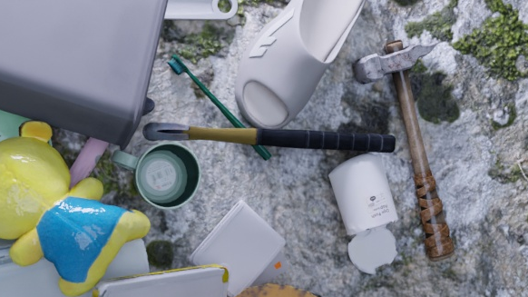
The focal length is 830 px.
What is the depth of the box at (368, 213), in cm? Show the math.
Opposite edges: (353, 157), (381, 266)
Physical size ~ 15.7 cm
Size in pixels = sqrt((381 - 353)**2 + (266 - 157)**2) = 113 px
Distance = focal length * physical size / size in pixels = 830 * 15.7 / 113 = 115.3 cm
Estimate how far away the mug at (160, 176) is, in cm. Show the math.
Opposite edges: (113, 162), (198, 162)
Physical size ~ 11.0 cm
Size in pixels = 198 - 113 = 85 px
Distance = focal length * physical size / size in pixels = 830 * 11.0 / 85 = 107.4 cm
